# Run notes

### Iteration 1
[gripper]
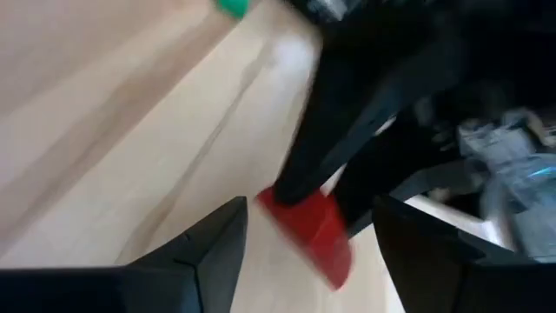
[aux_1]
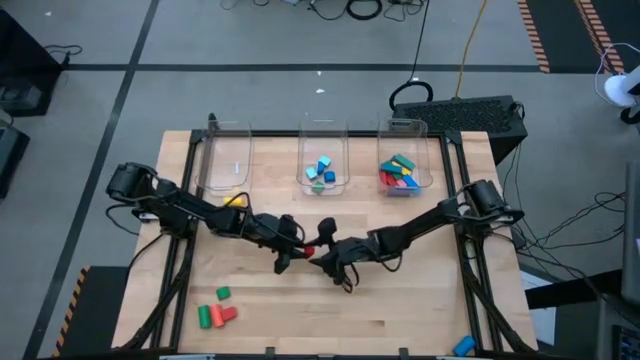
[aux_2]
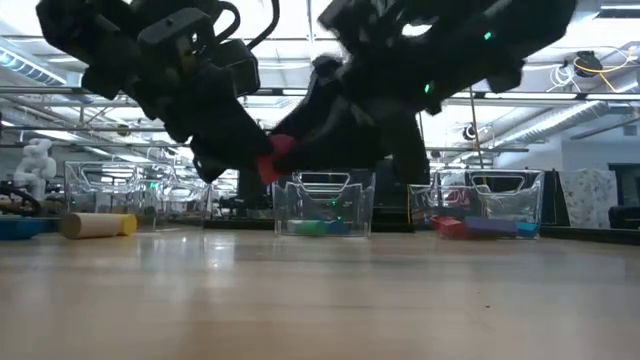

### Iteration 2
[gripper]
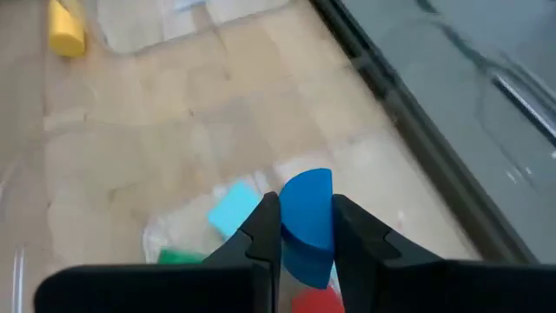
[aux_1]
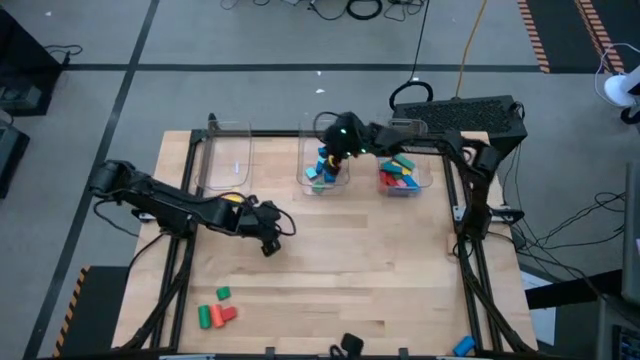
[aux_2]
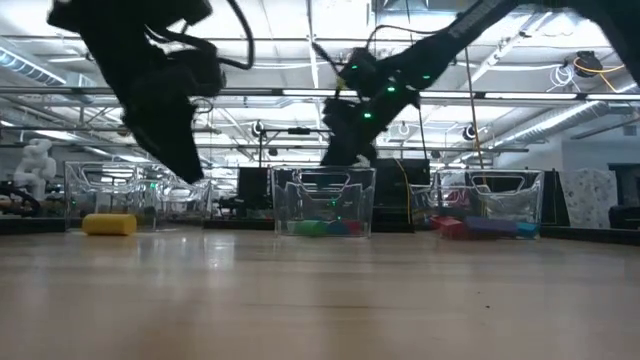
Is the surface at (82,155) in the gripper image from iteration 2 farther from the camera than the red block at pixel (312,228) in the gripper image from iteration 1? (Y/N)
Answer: Y
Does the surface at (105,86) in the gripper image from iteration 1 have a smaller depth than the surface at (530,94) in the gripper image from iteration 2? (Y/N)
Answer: Y
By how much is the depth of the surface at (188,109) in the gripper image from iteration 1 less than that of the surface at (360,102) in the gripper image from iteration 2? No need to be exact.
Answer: 5 cm
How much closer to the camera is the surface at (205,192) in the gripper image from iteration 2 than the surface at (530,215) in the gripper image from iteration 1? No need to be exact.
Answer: 24 cm
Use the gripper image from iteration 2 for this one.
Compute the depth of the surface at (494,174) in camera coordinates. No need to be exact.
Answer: 22 cm
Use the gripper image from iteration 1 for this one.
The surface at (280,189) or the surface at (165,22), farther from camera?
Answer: the surface at (165,22)
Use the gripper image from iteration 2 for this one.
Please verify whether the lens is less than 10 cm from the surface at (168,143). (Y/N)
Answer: N
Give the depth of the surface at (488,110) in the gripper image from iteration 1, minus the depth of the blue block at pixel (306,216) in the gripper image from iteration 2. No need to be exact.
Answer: 3 cm
